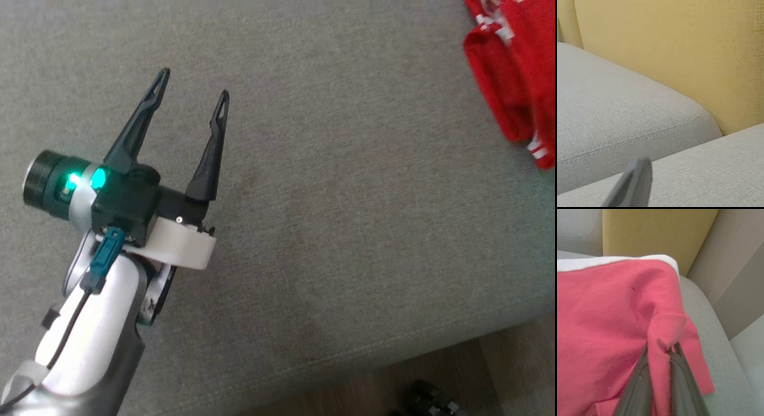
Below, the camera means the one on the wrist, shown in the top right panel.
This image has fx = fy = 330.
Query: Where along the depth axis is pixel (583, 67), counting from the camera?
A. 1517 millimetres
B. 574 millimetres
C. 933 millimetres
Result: C
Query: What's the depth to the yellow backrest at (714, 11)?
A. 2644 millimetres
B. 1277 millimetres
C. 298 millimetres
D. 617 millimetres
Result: D
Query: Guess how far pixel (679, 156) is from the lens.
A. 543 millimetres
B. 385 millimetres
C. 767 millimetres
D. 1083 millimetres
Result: B
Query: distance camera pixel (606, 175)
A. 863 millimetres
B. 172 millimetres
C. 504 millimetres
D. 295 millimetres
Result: C
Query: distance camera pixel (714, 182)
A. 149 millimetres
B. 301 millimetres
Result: B
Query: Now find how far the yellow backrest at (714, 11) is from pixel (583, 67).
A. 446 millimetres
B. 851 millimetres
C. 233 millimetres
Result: A
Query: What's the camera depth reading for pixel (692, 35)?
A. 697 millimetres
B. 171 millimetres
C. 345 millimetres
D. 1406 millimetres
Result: A
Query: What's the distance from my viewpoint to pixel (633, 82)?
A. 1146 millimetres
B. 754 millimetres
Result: B
